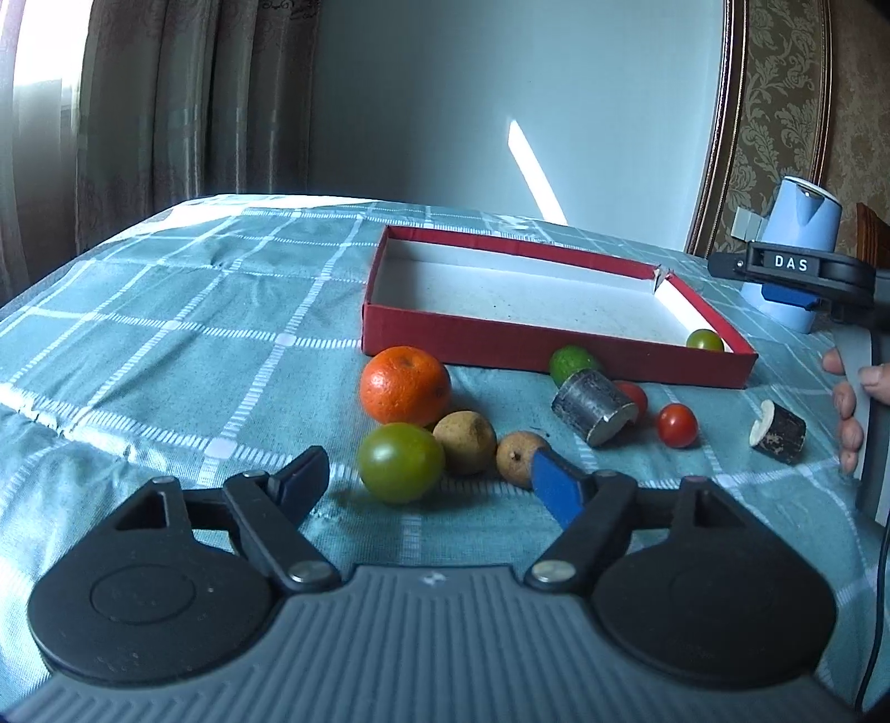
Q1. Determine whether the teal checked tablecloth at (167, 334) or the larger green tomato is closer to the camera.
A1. The larger green tomato.

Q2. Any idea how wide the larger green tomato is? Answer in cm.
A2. 3.4 centimetres.

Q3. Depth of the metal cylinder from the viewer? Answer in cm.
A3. 19.9 centimetres.

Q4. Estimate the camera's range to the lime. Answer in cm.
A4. 23.7 centimetres.

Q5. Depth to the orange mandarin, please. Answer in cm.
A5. 19.3 centimetres.

